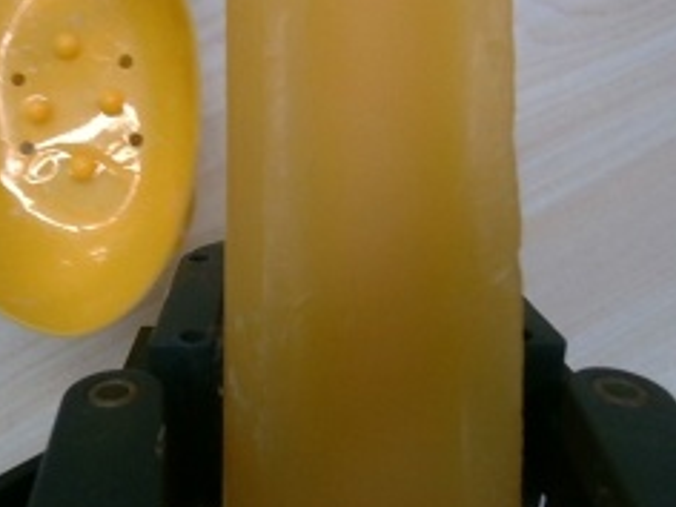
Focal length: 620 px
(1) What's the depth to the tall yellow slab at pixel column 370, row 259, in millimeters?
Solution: 65 mm.
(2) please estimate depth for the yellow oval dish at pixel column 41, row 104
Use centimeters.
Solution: 15.9 cm.
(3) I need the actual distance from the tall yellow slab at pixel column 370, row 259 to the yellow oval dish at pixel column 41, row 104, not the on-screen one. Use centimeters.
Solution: 13.1 cm.
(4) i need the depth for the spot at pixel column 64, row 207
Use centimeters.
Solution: 15.7 cm.
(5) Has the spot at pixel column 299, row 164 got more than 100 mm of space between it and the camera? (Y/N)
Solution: N.
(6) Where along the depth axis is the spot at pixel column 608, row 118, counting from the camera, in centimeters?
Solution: 23.5 cm.
